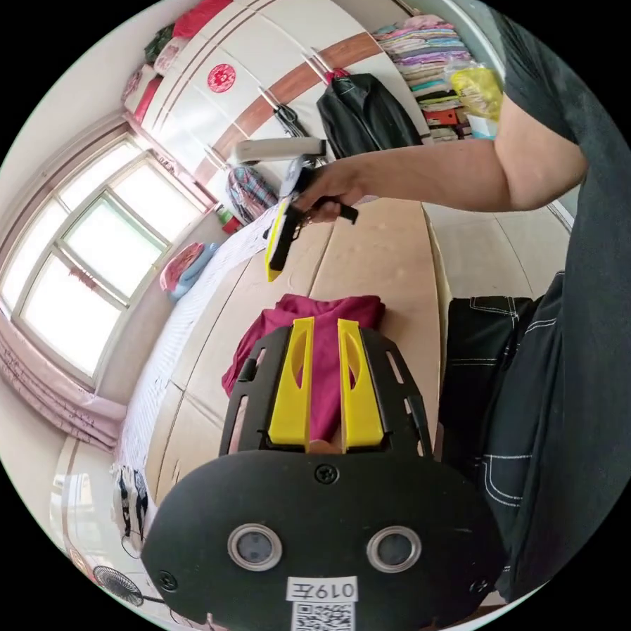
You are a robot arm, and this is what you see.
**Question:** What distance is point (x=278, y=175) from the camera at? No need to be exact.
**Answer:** 288 cm.

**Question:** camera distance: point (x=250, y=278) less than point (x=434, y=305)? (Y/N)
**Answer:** N.

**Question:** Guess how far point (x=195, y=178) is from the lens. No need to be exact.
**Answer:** 325 cm.

